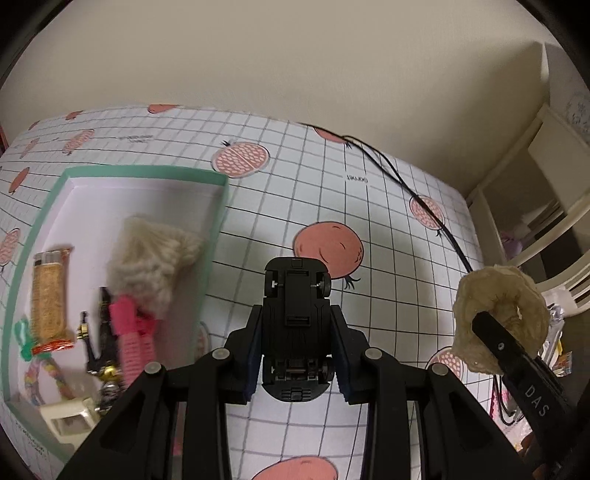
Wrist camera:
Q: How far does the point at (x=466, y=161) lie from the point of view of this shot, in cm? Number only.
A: 31.9
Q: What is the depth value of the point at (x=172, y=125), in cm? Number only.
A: 25.5
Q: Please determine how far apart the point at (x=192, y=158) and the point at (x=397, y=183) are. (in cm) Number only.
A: 28.5
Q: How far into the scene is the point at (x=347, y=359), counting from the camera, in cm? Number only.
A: 7.7
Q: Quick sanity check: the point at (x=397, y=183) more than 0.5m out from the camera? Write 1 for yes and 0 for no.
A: 0
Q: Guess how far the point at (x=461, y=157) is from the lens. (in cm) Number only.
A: 31.7
